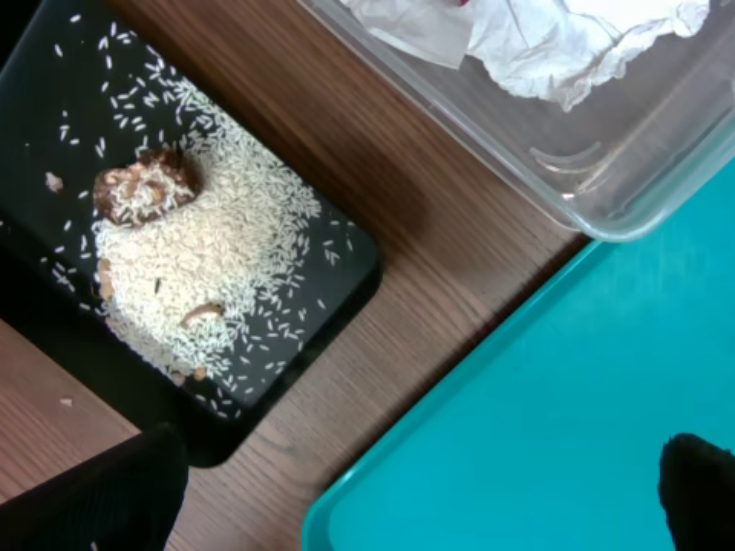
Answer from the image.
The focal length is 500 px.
> Determine the physical width of the small brown food scrap seen at column 143, row 190. Give it in mm. Number only.
31
> How far away from the viewer does the small brown food scrap seen at column 143, row 190 sit (mm)? Number only.
284
> Roughly how long would you say the small brown food scrap seen at column 143, row 190 is (mm)? Number only.
61
